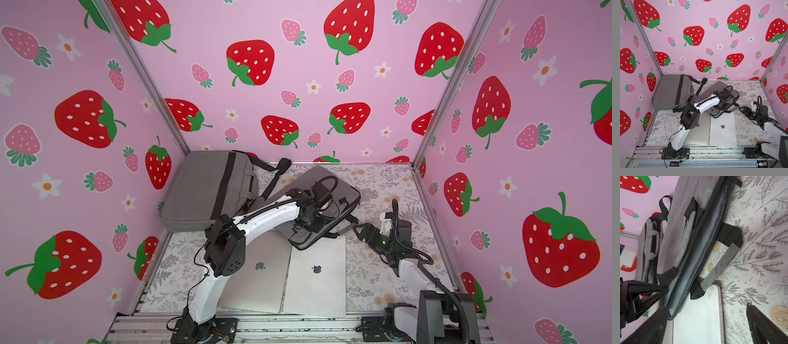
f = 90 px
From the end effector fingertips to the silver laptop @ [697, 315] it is 0.14 m.
